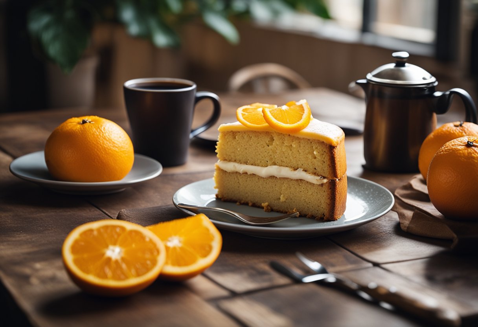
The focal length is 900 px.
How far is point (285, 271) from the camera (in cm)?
70.2
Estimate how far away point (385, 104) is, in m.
0.963
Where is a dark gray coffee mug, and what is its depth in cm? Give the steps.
Position in the image: (165, 116)
Edge pixels: (153, 78), (179, 164)
Span in the image = sqrt((179 - 153)**2 + (164 - 78)**2) = 90 px
Real span ~ 9.8 cm
Depth = focal length * real span / span in the image = 900 * 9.8 / 90 = 98.0 cm
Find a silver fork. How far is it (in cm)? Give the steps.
Position in the image: (239, 214)
Edge pixels: (176, 206), (298, 215)
Span in the image = sqrt((298 - 176)**2 + (215 - 206)**2) = 122 px
Real span ~ 10.7 cm
Depth = focal length * real span / span in the image = 900 * 10.7 / 122 = 78.9 cm
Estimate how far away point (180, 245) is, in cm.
69.9
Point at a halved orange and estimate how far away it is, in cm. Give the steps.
Position in the image: (112, 257)
Edge pixels: (62, 255), (165, 259)
Span in the image = sqrt((165 - 62)**2 + (259 - 255)**2) = 103 px
Real span ~ 7.6 cm
Depth = focal length * real span / span in the image = 900 * 7.6 / 103 = 66.4 cm
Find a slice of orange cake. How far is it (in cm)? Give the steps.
Position in the image: (283, 167)
Edge pixels: (217, 153), (346, 179)
Span in the image = sqrt((346 - 217)**2 + (179 - 153)**2) = 132 px
Real span ~ 12.3 cm
Depth = focal length * real span / span in the image = 900 * 12.3 / 132 = 83.9 cm
